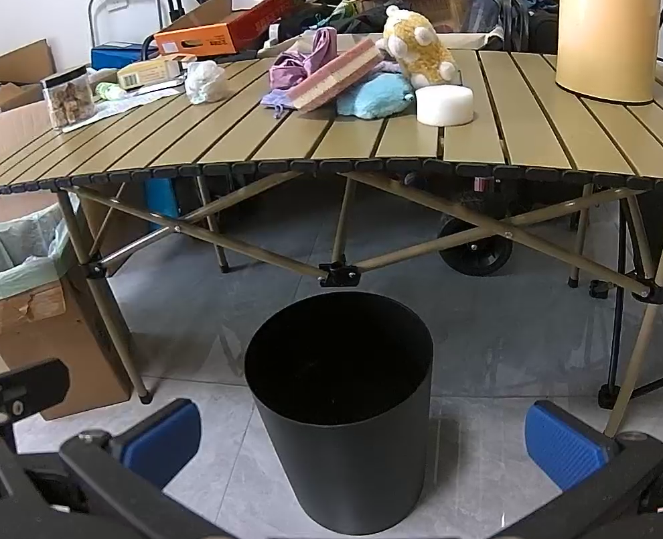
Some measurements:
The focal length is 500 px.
1. Along the viewing direction, how far away is the point at (x=532, y=293)? Answer in mm.
Around 1007 mm.
2. Does the camera see the point at (x=309, y=470) at a greater distance than the point at (x=133, y=332)?
Nope.
3. Which is nearer to the camera, would you say: the point at (x=344, y=502) or the point at (x=169, y=169)?
The point at (x=169, y=169).
4. Find how much deeper the point at (x=447, y=497) is than the point at (x=642, y=51) in this image. Answer in mm.
Around 164 mm.
